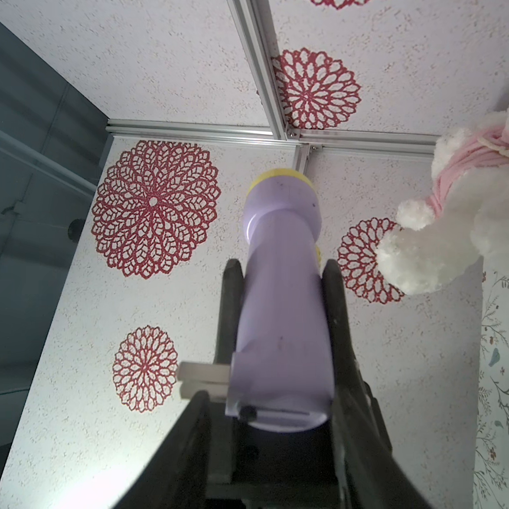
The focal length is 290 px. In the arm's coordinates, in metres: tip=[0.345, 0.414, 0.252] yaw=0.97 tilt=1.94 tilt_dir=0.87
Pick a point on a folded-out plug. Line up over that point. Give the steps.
Folded-out plug: at (202, 380)
Going straight down, the gripper lands at: (282, 413)
Error right in the picture ≈ -0.005 m
Error up in the picture ≈ -0.007 m (as if seen from straight overhead; perspective puts the point's pixel above the landing spot)
Picture right, in the arm's axes = (cos(yaw), sin(yaw)) = (cos(0.97), sin(0.97)) = (0.565, 0.825)
Picture up, in the arm's axes = (-sin(yaw), cos(yaw)) = (-0.825, 0.565)
Move = error right × picture right + error up × picture up = -0.005 × (0.565, 0.825) + (-0.007) × (-0.825, 0.565) = (0.003, -0.008) m
Target = tip + move = (0.345, 0.414) + (0.003, -0.008) = (0.348, 0.406) m
Distance to move = √(0.003² + (-0.008)²) = 0.009 m
Lined up before the move (within 0.02 m)? 0.009 < 0.02, so yes
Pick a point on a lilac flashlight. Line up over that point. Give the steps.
Lilac flashlight: at (281, 331)
Going straight down, the gripper lands at: (282, 413)
Error right in the picture ≈ 0.006 m
Error up in the picture ≈ -0.023 m (as if seen from straight overhead; perspective puts the point's pixel above the landing spot)
Picture right, in the arm's axes = (cos(yaw), sin(yaw)) = (cos(0.97), sin(0.97)) = (0.565, 0.825)
Picture up, in the arm's axes = (-sin(yaw), cos(yaw)) = (-0.825, 0.565)
Move = error right × picture right + error up × picture up = 0.006 × (0.565, 0.825) + (-0.023) × (-0.825, 0.565) = (0.022, -0.008) m
Target = tip + move = (0.345, 0.414) + (0.022, -0.008) = (0.367, 0.406) m
Distance to move = √(0.022² + (-0.008)²) = 0.023 m
Lined up before the move (within 0.02 m)? 0.023 ≥ 0.02, so no
